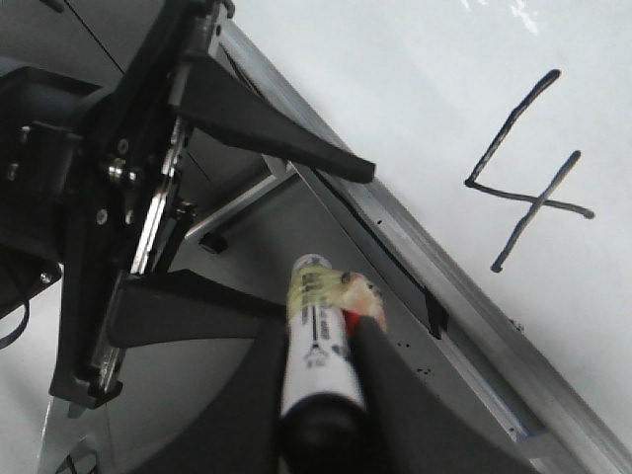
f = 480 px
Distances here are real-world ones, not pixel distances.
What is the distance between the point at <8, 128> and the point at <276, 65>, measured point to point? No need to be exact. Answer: 7 inches
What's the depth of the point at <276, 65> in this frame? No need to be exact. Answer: 12 inches
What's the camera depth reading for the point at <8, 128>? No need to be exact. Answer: 6 inches
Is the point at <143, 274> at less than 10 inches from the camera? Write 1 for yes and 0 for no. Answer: 1
